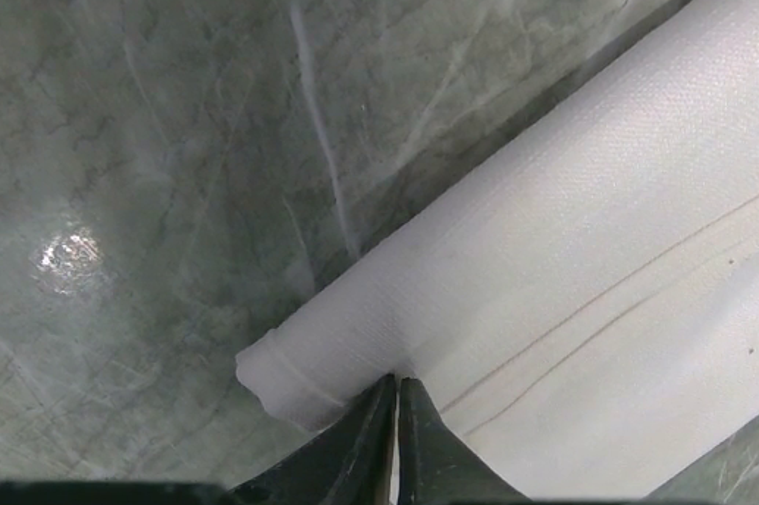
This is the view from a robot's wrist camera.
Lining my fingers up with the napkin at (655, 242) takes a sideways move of 69 millimeters to the right.
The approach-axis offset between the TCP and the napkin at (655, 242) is 33 millimeters.
